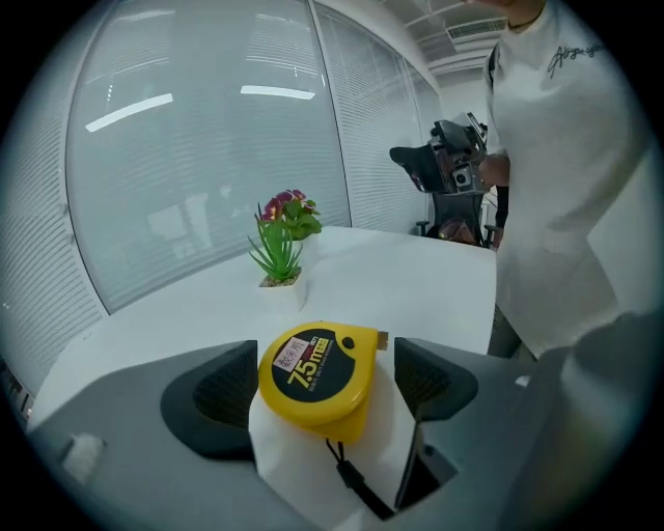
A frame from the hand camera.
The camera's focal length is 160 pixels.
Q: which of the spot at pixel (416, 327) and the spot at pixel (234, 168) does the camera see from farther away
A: The spot at pixel (234, 168).
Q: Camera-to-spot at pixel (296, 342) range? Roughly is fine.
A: 11 centimeters.
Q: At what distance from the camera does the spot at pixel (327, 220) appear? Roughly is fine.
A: 71 centimeters.
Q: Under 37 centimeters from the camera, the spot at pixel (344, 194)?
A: No.
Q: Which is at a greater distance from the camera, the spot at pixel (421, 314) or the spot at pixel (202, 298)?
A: The spot at pixel (202, 298).
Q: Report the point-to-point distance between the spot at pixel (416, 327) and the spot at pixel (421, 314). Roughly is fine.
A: 2 centimeters.
